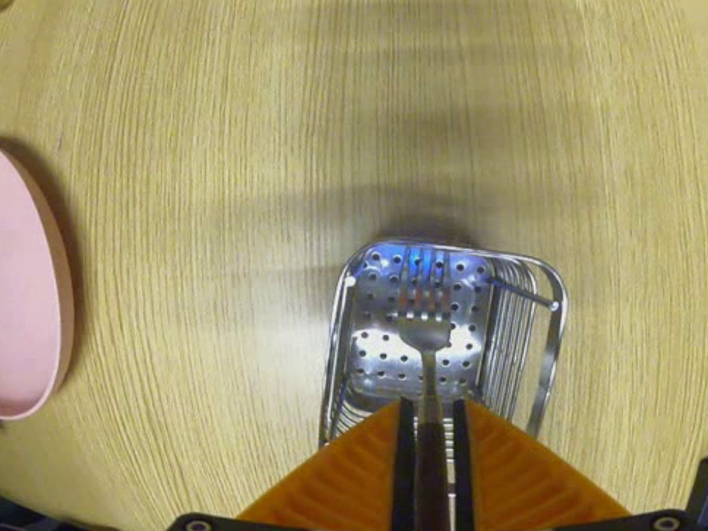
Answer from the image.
1. Estimate how far from the lens pixel (x=76, y=168) is. (in m)
roughly 0.26 m
2. Say the depth of pixel (x=208, y=458). (in m)
roughly 0.28 m
3. Depth to pixel (x=590, y=373), please. (in m)
roughly 0.26 m
4. how about pixel (x=569, y=430), is it farther than 0.49 m from the camera
(Y/N)
N
5. How far is pixel (x=245, y=329) from me, looking through this camera? (in m)
roughly 0.27 m
6. Would pixel (x=596, y=378) be more than 0.5 m from the camera in this shot? (Y/N)
N
